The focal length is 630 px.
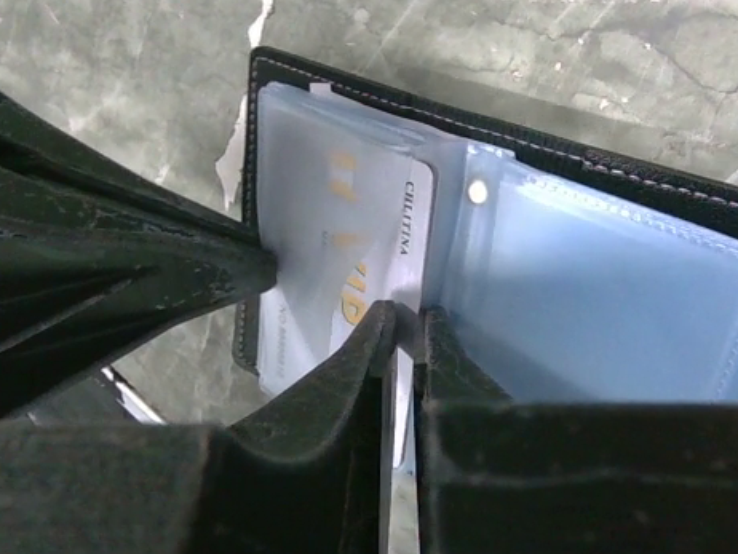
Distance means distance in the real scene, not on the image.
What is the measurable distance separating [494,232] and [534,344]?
25 mm

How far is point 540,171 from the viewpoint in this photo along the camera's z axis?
0.398 feet

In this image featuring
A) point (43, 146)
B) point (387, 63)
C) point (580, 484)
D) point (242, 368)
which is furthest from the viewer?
point (242, 368)

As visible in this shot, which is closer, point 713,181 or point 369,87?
point 713,181

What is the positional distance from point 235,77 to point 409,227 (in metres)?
0.083

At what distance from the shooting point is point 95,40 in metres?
0.224

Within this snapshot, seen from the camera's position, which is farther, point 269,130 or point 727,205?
point 269,130

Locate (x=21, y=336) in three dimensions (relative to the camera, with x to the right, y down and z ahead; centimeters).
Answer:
(-8.1, 1.3, 15.6)

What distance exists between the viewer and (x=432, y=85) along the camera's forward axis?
0.146 m

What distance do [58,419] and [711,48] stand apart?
31.3 centimetres

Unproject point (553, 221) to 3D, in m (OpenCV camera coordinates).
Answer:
(0.036, -0.011, 0.121)

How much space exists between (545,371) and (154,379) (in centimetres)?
17.9

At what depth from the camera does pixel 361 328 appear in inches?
5.11

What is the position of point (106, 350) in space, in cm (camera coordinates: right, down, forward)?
(-6.7, 1.9, 16.9)

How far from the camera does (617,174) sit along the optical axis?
113mm

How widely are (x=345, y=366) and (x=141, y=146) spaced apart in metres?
0.153

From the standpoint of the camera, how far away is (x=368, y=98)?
148 millimetres

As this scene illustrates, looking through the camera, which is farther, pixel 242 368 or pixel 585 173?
pixel 242 368

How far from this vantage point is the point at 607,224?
113 millimetres

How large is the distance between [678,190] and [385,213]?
2.48 inches

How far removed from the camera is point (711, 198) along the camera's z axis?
10.4 cm

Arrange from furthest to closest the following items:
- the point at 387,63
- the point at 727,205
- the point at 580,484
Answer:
the point at 387,63, the point at 727,205, the point at 580,484

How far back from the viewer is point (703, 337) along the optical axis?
0.104 meters
